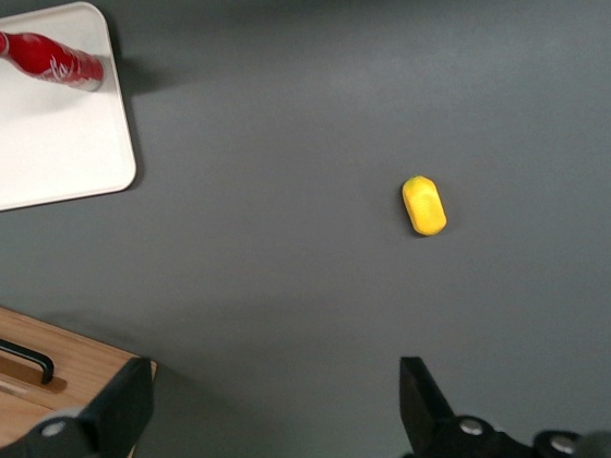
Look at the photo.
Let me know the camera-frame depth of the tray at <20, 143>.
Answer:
62 cm from the camera.
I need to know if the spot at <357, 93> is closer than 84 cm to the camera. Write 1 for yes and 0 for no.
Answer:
1
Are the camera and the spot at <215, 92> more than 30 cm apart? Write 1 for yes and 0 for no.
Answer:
1
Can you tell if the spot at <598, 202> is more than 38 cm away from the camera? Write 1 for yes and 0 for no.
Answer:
1
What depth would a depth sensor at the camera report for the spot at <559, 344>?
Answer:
62 cm, roughly.
